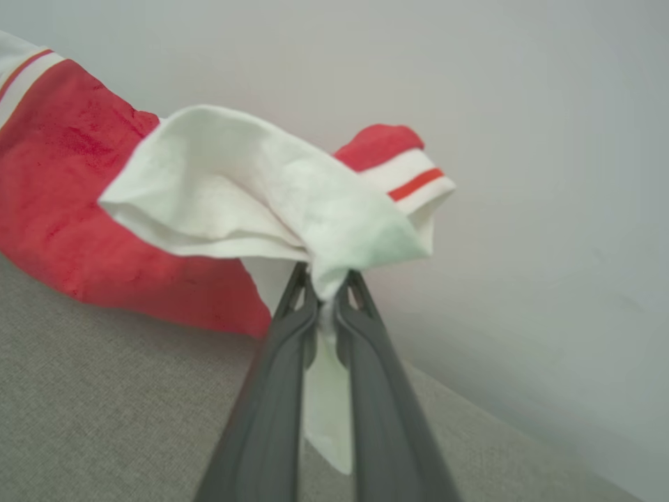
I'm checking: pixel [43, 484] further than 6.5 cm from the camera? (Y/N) Y.
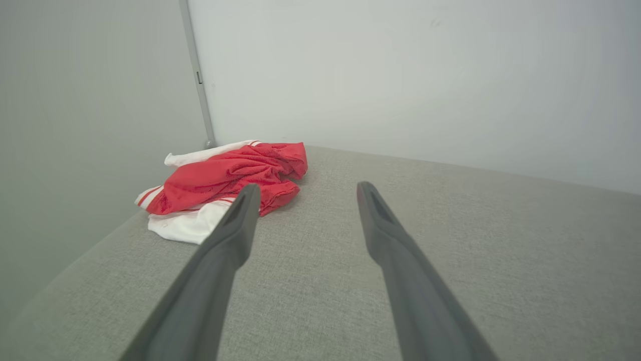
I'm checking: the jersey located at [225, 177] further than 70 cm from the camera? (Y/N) N.
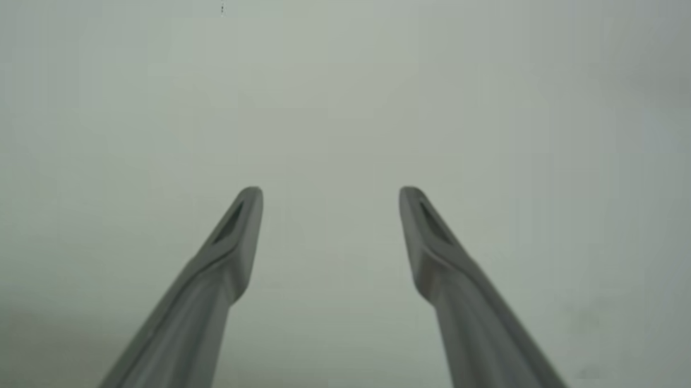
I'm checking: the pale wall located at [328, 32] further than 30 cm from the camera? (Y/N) Y.
